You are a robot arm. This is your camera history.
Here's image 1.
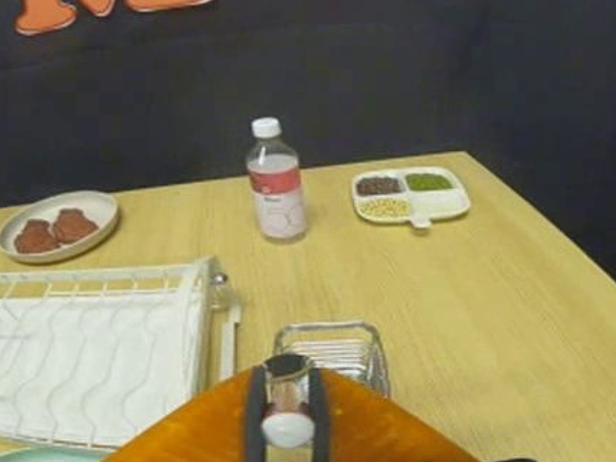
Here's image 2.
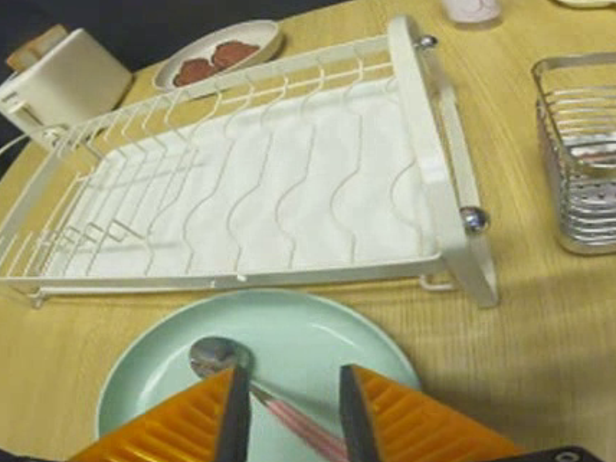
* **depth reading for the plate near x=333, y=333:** 275 mm
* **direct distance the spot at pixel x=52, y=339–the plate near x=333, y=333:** 290 mm
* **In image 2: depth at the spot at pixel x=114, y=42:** 734 mm
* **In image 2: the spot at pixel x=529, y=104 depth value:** 351 mm
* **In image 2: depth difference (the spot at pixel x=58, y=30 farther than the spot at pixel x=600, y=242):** 350 mm
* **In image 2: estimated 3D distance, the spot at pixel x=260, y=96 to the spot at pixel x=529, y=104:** 284 mm
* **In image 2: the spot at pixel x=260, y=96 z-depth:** 499 mm
